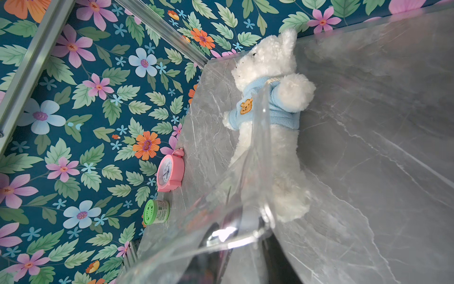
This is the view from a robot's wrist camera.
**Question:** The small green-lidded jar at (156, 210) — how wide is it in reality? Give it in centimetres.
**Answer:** Just about 8.1 cm.

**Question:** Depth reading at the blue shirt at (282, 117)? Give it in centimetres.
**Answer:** It's 24.1 cm away.

